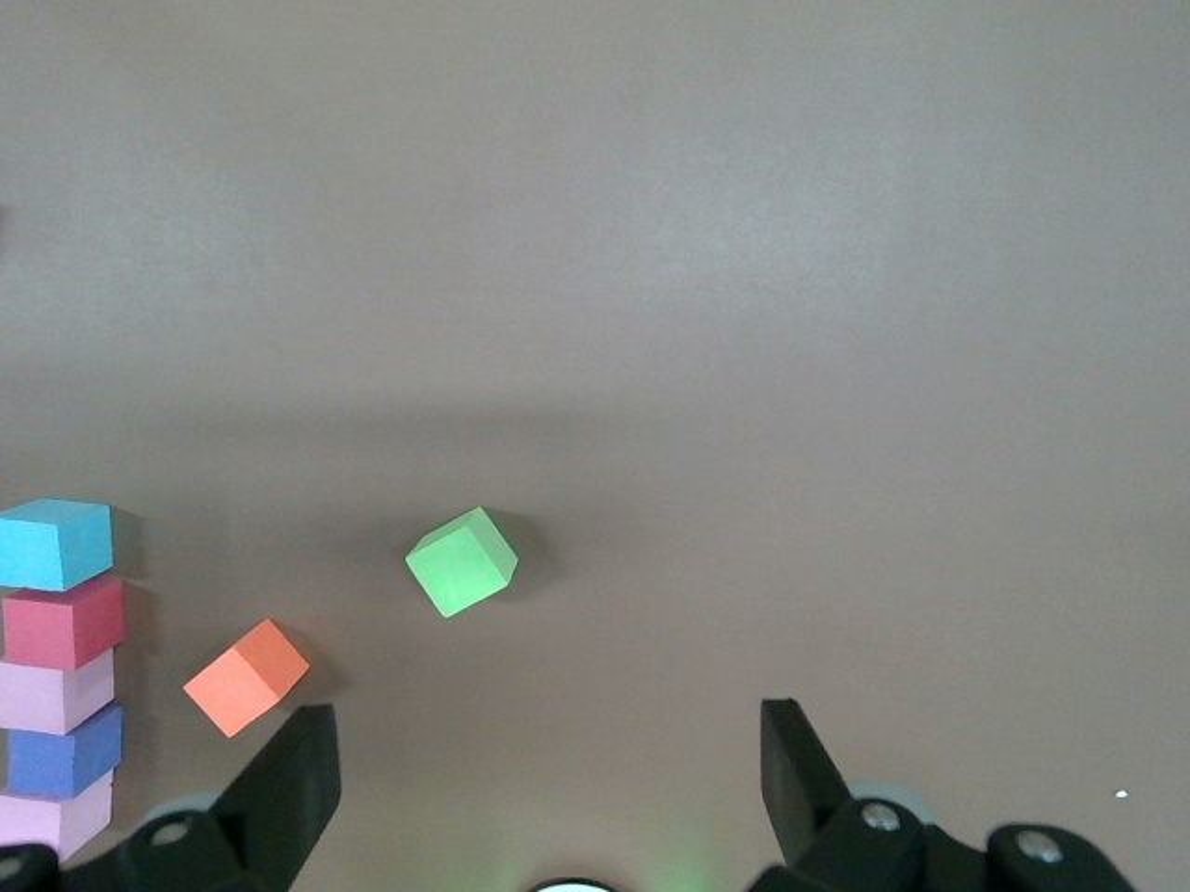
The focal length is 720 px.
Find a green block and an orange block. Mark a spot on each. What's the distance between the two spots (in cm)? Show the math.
Green block: at (462, 562), depth ≈ 56.7 cm
Orange block: at (246, 679), depth ≈ 59.5 cm
Offset in the image plane ≈ 21.2 cm
Depth offset = 59.5 − 56.7 = 2.8 cm
Distance = √(offset in the image plane² + depth offset²) = √(21.2² + 2.8²) = 21.4 cm
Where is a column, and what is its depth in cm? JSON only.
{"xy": [56, 545], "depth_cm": 58.4}
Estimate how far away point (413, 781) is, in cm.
67.9
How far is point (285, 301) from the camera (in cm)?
59.3
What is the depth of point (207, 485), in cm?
62.8
